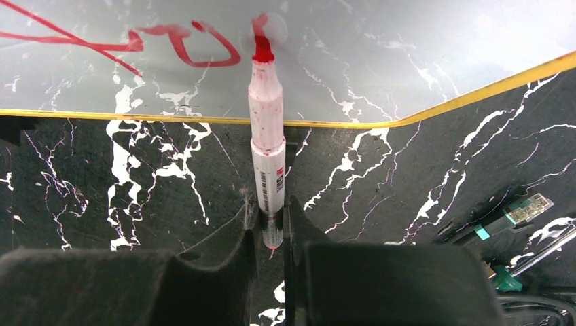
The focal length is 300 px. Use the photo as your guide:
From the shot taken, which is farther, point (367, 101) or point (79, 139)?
point (79, 139)

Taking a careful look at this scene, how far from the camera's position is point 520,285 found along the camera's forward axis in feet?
0.673

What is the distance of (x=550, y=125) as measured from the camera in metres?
0.162

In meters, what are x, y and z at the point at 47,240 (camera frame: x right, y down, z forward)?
(-0.186, 0.058, 0.225)

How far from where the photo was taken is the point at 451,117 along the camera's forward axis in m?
0.161

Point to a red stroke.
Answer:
(178,45)

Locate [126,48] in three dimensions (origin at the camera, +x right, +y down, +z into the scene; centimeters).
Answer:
(-3.6, -2.6, 6.5)

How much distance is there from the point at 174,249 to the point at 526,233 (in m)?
0.254

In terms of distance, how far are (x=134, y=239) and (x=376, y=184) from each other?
0.181 m

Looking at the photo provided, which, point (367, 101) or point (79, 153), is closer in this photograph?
point (367, 101)

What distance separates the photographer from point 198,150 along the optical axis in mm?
178

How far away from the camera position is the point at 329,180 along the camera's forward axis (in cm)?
18.6

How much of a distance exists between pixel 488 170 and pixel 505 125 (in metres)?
0.030

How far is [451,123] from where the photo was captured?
6.43 inches

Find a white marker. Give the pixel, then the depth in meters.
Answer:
(267, 159), 0.090 meters

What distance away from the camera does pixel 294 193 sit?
193 millimetres

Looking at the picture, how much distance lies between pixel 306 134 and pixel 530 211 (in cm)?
14.4

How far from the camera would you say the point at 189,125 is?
170 mm

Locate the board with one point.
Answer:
(407, 61)

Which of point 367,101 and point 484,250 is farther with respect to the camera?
point 484,250
